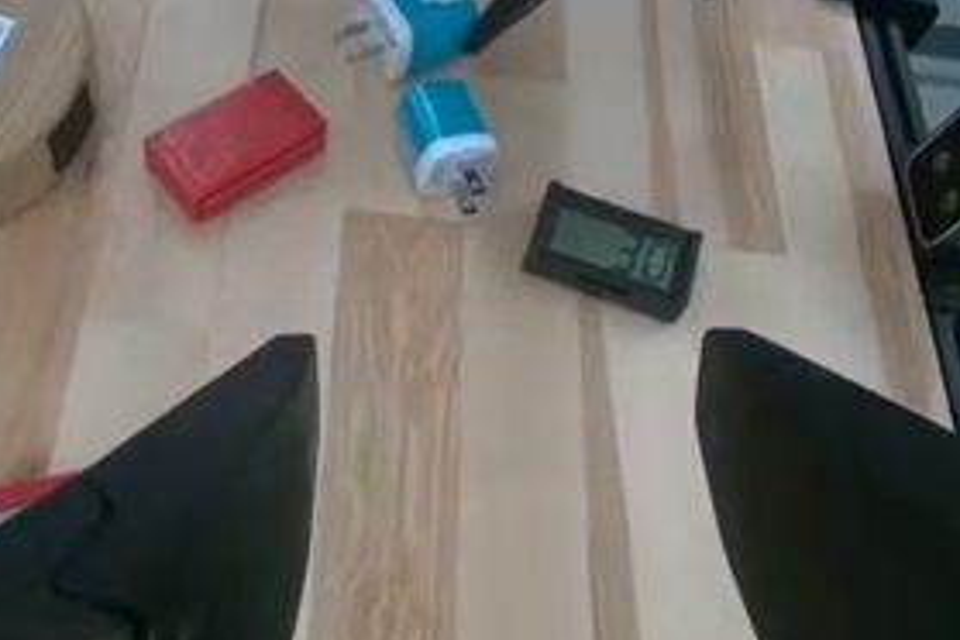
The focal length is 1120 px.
Depth estimate for the red plug block located at column 249, row 139, please. 42.5 centimeters
Find the true width of the red plug block located at column 249, row 139. 3.9 centimeters
Guess the length of the red plug block located at column 249, row 139. 6.5 centimeters
